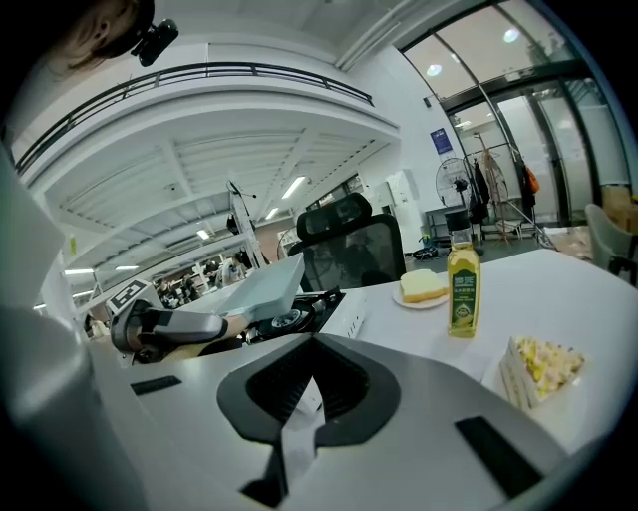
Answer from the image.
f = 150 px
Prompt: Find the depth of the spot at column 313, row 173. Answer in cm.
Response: around 373.5 centimeters

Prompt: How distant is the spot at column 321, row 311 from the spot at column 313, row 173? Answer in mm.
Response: around 4205 millimeters

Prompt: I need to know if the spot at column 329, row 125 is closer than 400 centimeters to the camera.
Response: yes

